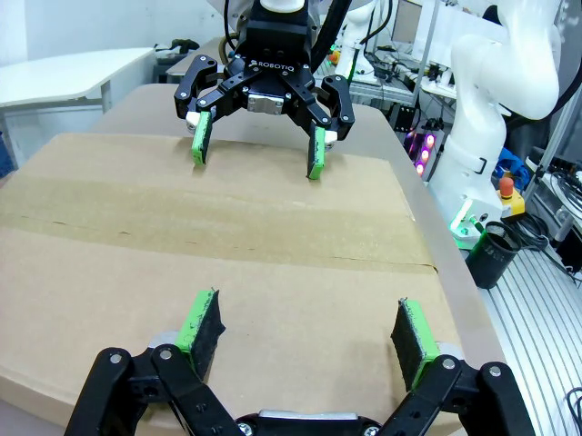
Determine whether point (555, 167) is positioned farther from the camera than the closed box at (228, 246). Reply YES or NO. YES
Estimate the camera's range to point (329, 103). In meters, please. It's about 0.289 meters away.
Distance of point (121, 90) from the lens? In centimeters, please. 206.9 centimeters, roughly.
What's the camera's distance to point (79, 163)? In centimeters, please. Maybe 22.5 centimeters.
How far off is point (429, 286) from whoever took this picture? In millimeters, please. Maybe 174 millimeters.
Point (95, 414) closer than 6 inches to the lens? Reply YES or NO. YES
